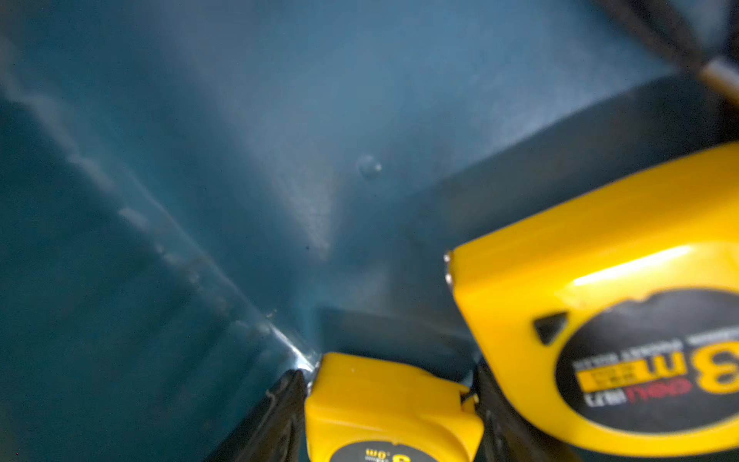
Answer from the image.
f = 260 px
Operator: How much left-right adjustment before the fingers are lined up with the small yellow tape measure at (392, 412)?
Robot: right: 0.004 m
